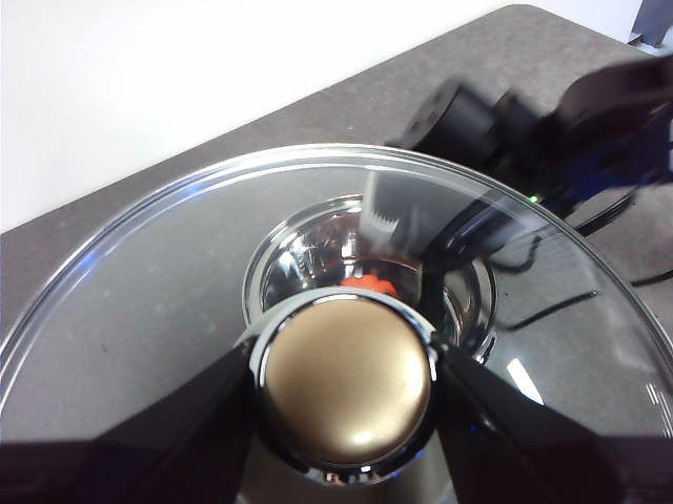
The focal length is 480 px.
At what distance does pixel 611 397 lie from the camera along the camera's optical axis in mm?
485

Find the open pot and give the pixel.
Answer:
[315, 242]

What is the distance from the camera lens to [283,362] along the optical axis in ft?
0.354

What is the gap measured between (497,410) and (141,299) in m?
0.153

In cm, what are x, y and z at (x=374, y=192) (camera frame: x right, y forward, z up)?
(1.4, 21.8, 2.8)

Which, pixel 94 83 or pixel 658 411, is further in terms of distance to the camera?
pixel 94 83

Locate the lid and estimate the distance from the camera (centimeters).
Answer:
(157, 273), 19.7 centimeters

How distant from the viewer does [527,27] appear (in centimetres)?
104.7

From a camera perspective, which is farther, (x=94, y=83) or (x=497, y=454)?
(x=94, y=83)

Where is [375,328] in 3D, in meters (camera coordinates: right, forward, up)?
(0.007, 0.111, -0.018)

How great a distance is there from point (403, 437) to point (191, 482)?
0.043 m

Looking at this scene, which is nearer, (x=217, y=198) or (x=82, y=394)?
(x=82, y=394)

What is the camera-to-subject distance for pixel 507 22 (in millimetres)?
1070

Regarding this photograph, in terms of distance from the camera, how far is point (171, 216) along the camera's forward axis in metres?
0.199

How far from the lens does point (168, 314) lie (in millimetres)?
199

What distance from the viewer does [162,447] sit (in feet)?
0.246

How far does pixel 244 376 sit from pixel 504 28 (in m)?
1.141

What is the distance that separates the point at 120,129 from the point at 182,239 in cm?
61.7

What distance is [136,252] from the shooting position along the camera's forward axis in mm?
193
